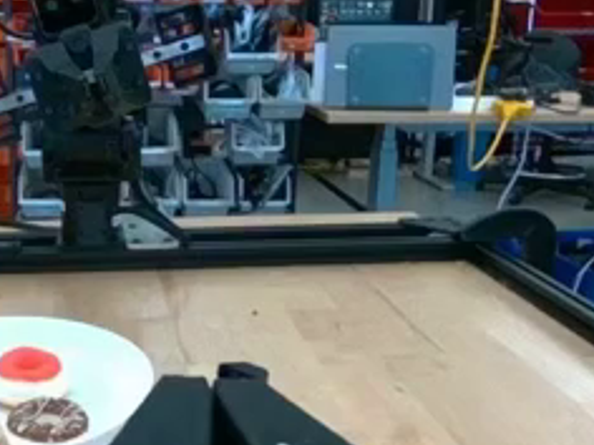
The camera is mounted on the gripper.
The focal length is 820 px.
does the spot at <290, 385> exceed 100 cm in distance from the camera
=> No
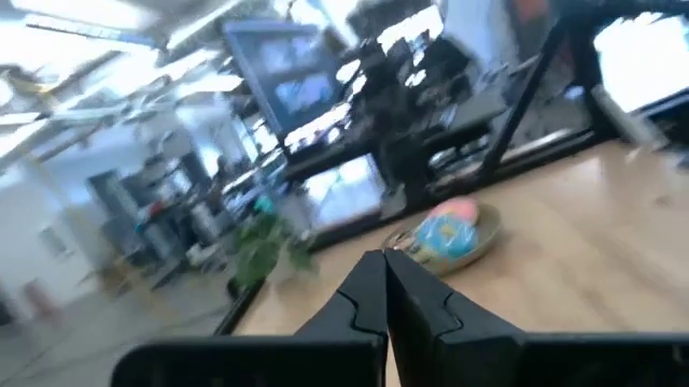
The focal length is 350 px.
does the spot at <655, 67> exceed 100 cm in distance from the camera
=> No
